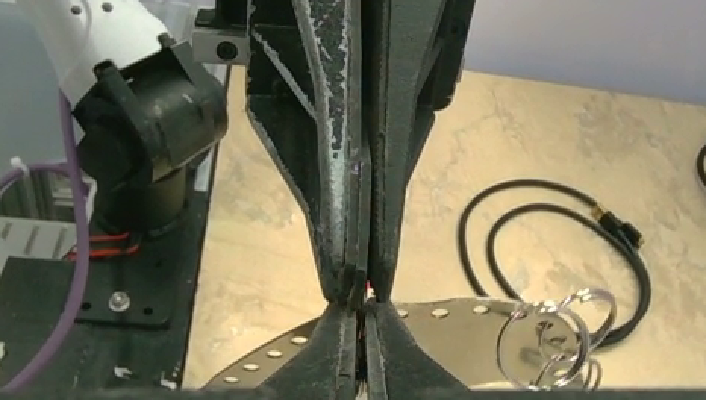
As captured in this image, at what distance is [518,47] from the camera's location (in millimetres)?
752

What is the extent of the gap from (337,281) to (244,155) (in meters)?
0.47

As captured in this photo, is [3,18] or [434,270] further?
[3,18]

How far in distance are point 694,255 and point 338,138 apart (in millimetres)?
581

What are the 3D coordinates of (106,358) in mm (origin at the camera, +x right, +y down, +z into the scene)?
(-159, 102, 434)

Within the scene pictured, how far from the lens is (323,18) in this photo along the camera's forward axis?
133 millimetres

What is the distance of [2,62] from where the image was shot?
1.942 feet

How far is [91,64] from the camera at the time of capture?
391 millimetres

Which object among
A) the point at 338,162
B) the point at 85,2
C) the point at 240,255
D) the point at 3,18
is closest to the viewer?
the point at 338,162

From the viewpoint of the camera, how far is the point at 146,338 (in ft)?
1.47

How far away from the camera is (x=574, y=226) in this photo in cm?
60.4

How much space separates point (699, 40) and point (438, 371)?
0.80 m

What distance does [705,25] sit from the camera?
740mm

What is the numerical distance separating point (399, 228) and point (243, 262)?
1.278 feet

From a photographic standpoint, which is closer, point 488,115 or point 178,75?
point 178,75

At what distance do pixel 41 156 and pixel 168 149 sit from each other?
18.0 centimetres

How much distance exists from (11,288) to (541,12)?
0.58 metres

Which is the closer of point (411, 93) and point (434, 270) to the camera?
point (411, 93)

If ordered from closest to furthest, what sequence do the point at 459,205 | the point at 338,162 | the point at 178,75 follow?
the point at 338,162 < the point at 178,75 < the point at 459,205

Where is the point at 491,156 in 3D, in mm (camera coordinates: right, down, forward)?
(137, -43, 646)

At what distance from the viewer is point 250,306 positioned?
0.48 m

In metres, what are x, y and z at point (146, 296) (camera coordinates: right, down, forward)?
(-0.143, 0.066, 0.463)

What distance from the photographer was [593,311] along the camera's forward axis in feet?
1.77
